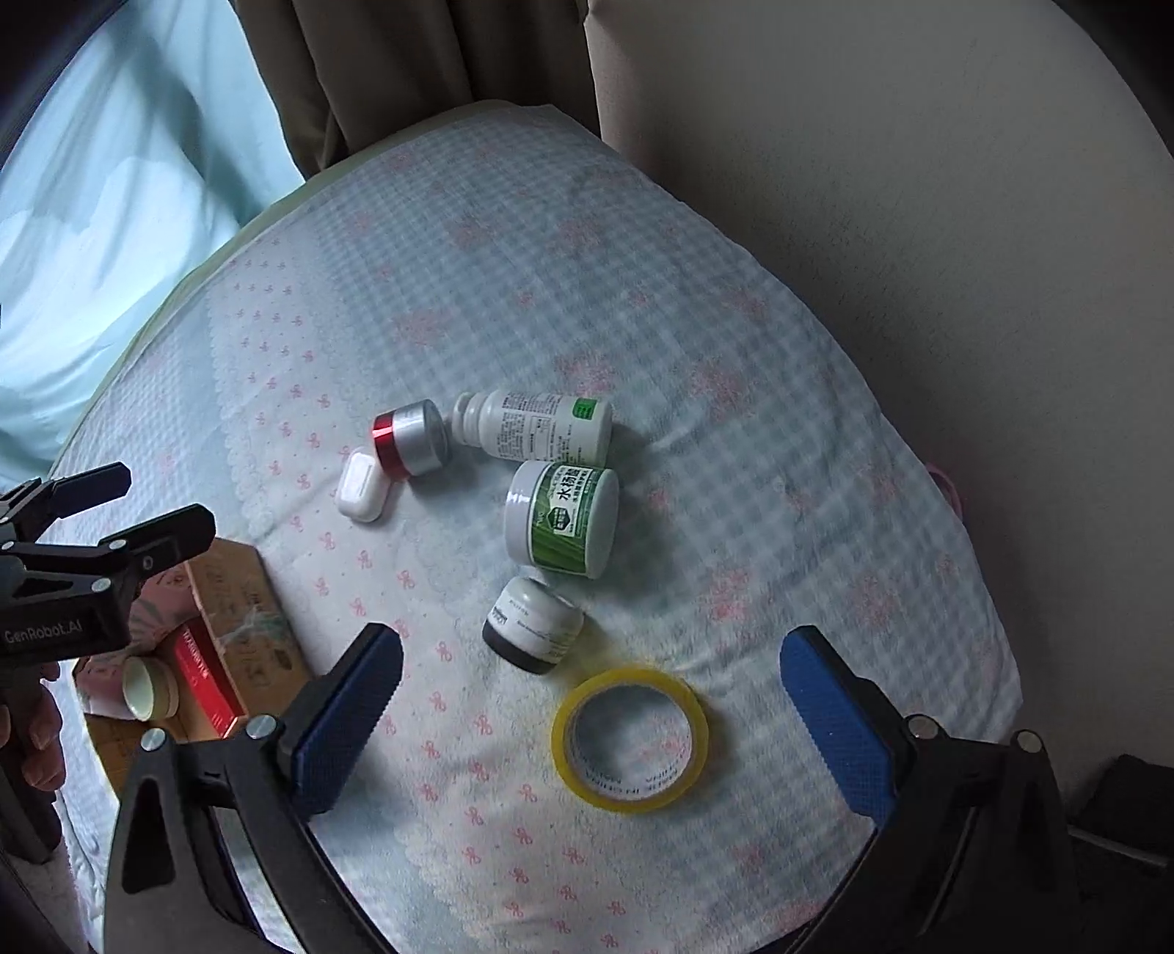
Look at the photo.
Taking the top-left corner as the origin, which would have the maximum y pixel coordinate, the small dark-based jar at pixel column 533, row 624 or the red-and-silver jar at pixel column 410, row 438?

the small dark-based jar

If the yellow tape roll rolls and bumps the red-and-silver jar at pixel column 410, row 438, does the red-and-silver jar at pixel column 410, row 438 get pushed left or right as the camera sees it?

left

Which side of the image centre has room free of the cardboard box at pixel column 235, row 609, left or right?

right

Pushing the red-and-silver jar at pixel column 410, row 438 over toward the yellow tape roll: right or left, camera view?

right

